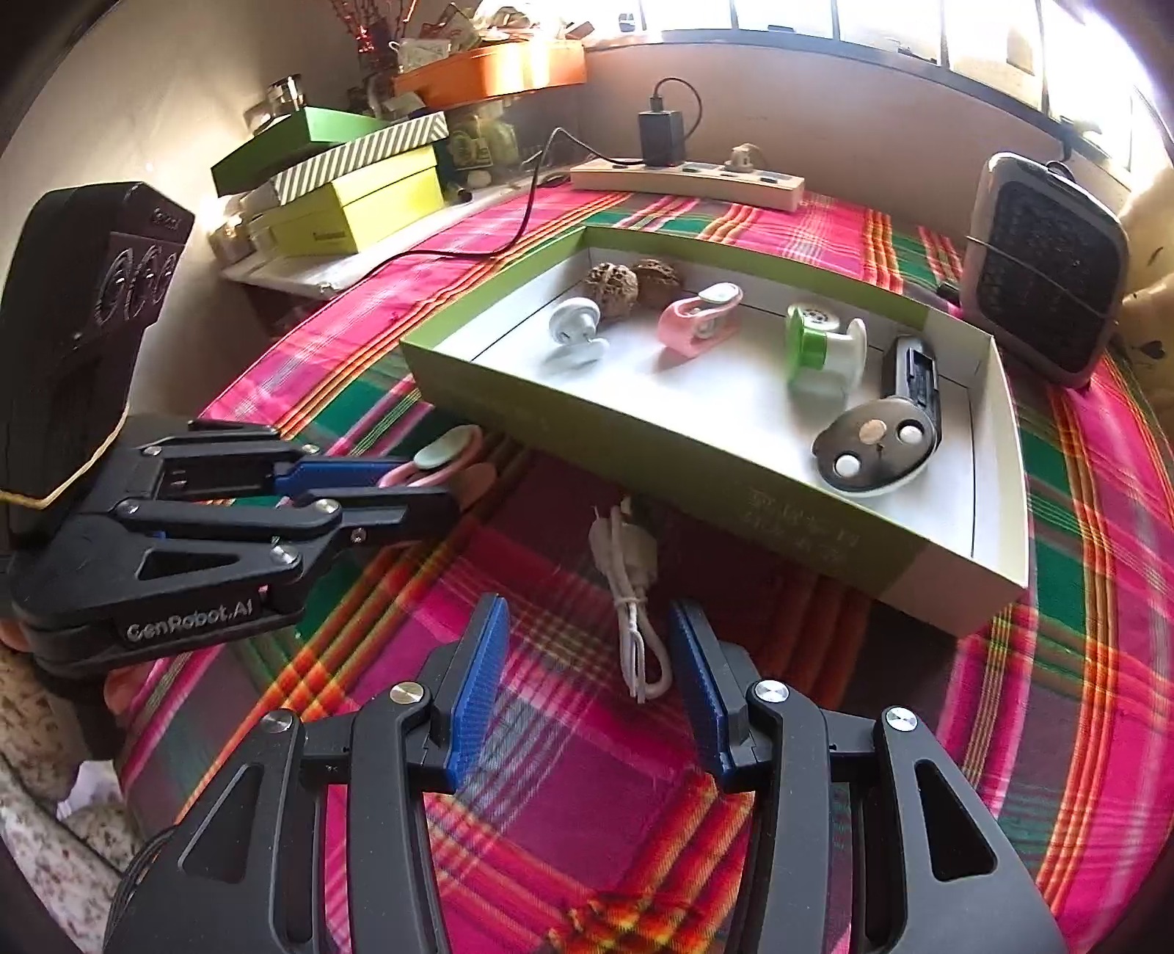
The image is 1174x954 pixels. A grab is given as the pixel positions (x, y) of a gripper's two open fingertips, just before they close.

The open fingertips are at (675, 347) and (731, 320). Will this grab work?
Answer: No

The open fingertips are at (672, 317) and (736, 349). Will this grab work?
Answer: Yes

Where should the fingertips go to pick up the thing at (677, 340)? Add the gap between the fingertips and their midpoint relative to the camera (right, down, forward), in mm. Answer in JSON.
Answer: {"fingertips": [[655, 357], [743, 312]], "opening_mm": 64, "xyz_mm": [57, -76, 201]}

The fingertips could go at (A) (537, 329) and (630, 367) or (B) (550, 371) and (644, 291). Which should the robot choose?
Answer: A

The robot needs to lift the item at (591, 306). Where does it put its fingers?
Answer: [[545, 330], [633, 340]]

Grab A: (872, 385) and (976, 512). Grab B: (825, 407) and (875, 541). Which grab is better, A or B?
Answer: B

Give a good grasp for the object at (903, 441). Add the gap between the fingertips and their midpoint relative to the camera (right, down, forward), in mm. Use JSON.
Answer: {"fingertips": [[820, 401], [925, 535]], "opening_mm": 69, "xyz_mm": [105, -11, 140]}

